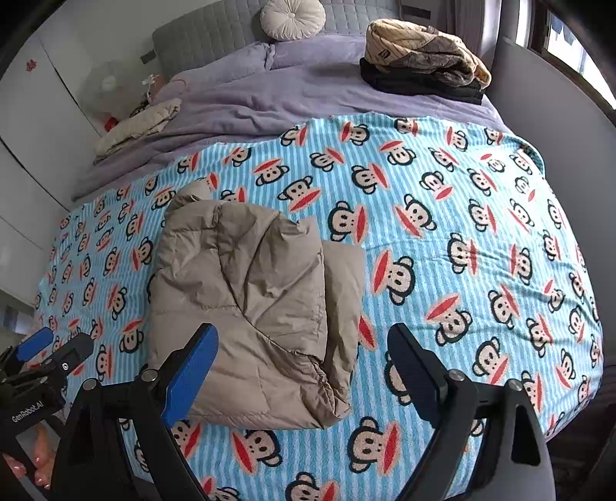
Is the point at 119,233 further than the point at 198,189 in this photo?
Yes

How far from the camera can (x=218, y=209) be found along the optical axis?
1.045ft

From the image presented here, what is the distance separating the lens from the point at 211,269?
28.8cm

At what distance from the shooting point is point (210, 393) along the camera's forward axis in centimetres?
22.0

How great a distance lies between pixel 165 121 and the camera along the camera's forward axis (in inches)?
25.68

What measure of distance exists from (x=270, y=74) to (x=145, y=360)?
3.209 ft

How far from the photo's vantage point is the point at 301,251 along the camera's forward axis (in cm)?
27.5

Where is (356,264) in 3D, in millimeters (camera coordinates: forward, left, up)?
(294, -67, -3)

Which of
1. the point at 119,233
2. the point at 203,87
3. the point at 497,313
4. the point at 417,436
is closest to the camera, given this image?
the point at 417,436

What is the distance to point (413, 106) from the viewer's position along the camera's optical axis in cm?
49.6

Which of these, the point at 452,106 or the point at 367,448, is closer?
the point at 367,448

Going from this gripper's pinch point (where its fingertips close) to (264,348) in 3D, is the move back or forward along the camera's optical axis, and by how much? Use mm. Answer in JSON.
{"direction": "forward", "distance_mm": 125}

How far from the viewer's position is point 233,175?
1.563 feet

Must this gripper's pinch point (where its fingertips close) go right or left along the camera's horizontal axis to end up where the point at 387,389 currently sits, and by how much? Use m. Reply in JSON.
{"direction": "right", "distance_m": 0.113}

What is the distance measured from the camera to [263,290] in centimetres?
27.1

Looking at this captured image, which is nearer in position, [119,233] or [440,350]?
[440,350]

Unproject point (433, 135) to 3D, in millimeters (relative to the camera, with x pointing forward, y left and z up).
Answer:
(431, -301, 294)

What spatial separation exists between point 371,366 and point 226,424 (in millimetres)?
201

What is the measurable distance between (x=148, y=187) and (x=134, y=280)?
275 mm

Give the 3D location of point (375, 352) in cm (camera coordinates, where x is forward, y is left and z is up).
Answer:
(30.0, -9.9, -12.4)

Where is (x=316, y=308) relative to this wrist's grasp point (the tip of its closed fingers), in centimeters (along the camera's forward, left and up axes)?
(14.2, -1.4, -1.7)

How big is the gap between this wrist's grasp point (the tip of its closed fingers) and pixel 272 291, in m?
0.15

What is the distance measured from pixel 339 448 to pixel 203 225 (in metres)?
0.36

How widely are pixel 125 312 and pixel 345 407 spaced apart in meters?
0.44

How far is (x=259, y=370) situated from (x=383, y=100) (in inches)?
26.87

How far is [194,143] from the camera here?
0.57 meters

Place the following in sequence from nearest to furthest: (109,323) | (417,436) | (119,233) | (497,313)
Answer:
1. (417,436)
2. (497,313)
3. (109,323)
4. (119,233)
